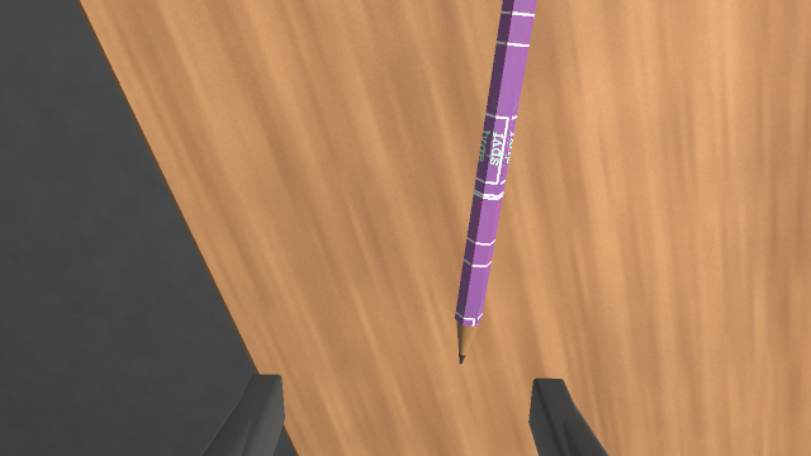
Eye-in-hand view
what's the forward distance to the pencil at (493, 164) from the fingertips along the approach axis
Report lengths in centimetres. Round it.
I'd say 2 centimetres.
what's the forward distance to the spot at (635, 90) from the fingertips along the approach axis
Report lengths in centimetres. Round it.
I'd say 3 centimetres.
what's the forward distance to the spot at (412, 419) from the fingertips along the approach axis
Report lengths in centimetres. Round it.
I'd say 3 centimetres.
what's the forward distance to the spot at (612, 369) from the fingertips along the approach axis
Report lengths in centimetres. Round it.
I'd say 4 centimetres.
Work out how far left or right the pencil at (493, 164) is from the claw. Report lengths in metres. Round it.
Should be 0.02 metres to the right.
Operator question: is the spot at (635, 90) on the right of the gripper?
yes
